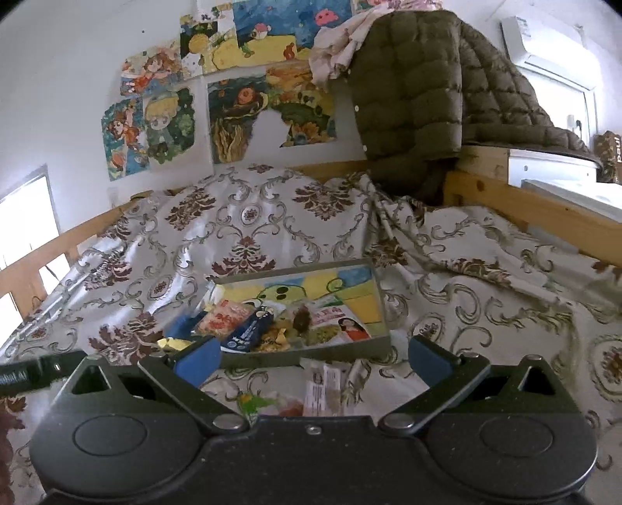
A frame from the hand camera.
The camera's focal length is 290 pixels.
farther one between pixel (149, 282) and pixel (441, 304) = pixel (149, 282)
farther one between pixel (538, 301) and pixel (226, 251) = pixel (226, 251)
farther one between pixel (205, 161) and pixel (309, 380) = pixel (205, 161)
